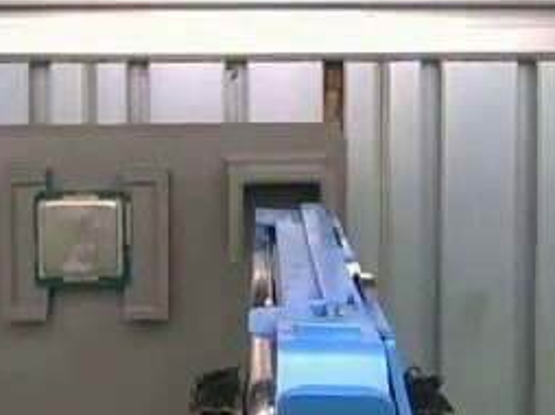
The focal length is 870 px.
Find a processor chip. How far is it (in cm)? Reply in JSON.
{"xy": [84, 250], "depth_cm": 33.0}
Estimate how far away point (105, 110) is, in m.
0.348
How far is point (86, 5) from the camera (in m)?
0.350
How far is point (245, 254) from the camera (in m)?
0.342
